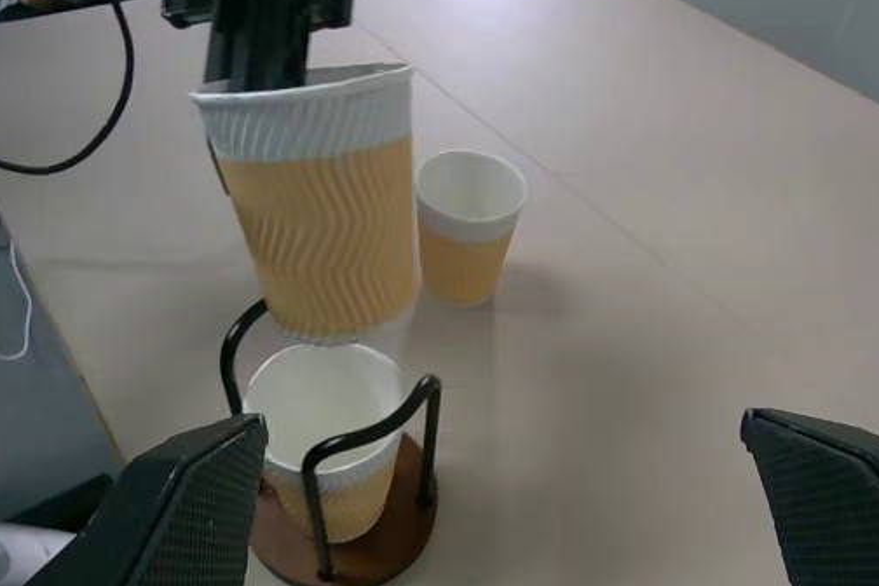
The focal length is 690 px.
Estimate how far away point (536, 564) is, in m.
0.35
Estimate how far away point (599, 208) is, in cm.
53.3
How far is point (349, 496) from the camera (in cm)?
28.5
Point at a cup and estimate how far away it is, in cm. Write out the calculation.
Position in the image: (468, 192)
Opposite edges: (470, 152), (470, 304)
Size in the image = 304 - 152 = 152 px
Real size ≈ 9.7 cm
Distance from the camera = focal length * real size / size in the image = 690 * 9.7 / 152 = 44.0 cm
